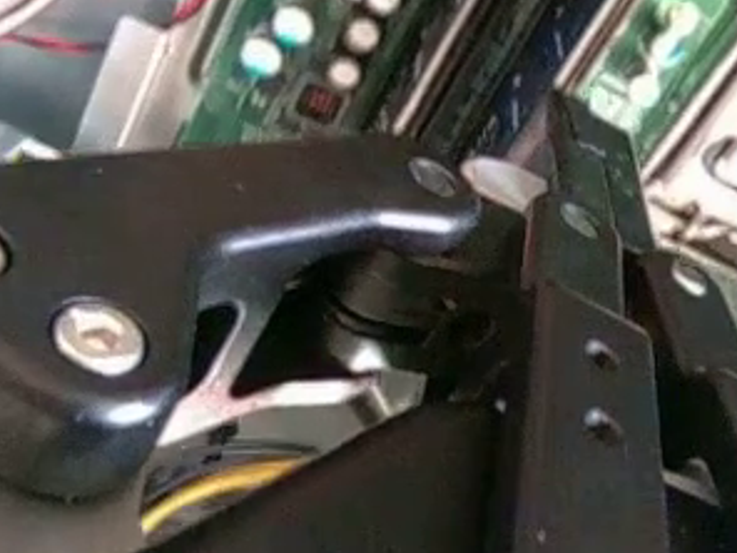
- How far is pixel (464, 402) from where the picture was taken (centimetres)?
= 9.2
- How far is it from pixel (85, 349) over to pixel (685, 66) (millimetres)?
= 157
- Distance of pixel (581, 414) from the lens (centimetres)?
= 8.5
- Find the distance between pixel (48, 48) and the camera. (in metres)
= 0.224
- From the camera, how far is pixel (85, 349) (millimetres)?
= 76
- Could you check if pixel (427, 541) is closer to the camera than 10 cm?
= Yep
